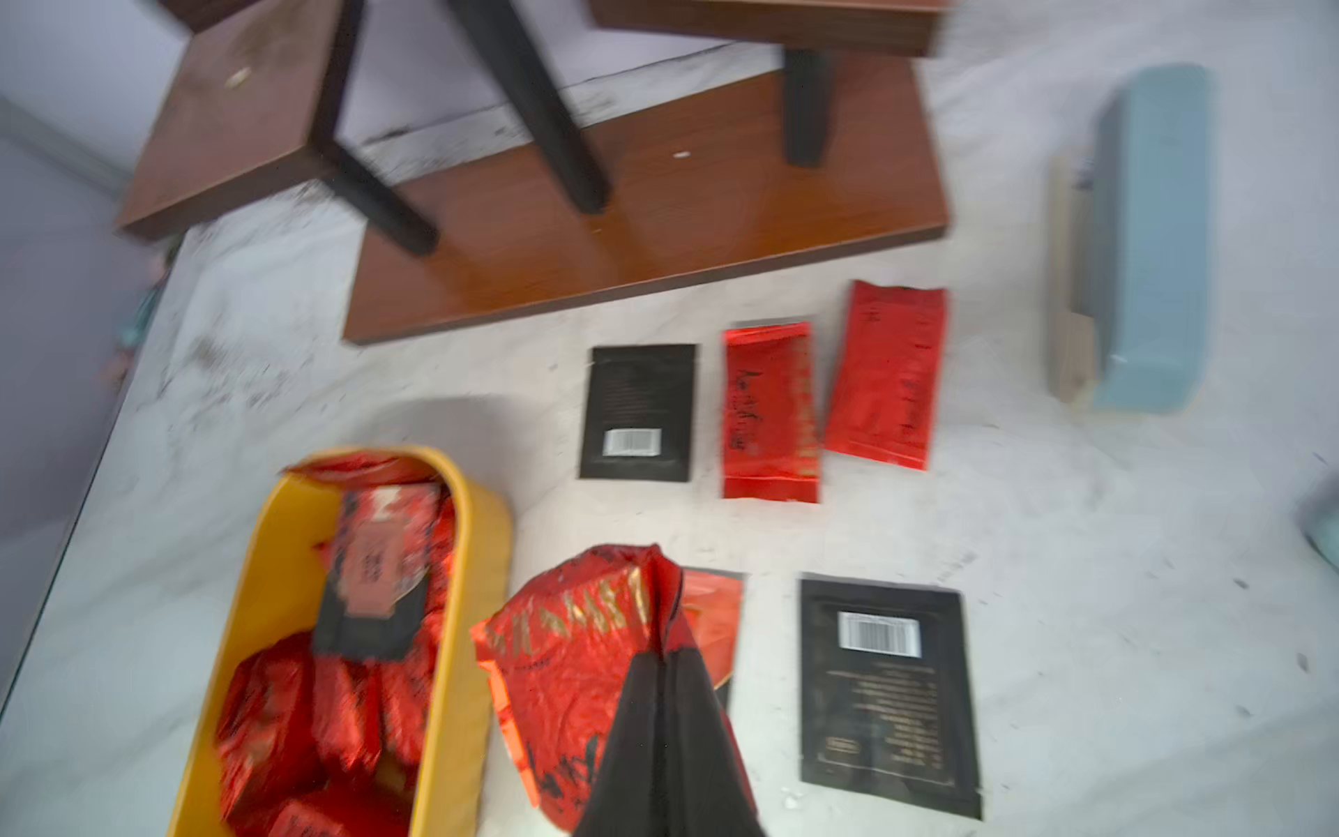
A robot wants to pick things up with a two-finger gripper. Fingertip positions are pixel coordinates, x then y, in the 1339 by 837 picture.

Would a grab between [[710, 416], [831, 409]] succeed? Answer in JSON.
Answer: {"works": true}

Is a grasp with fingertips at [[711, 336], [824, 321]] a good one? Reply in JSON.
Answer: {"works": false, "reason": "off_balance"}

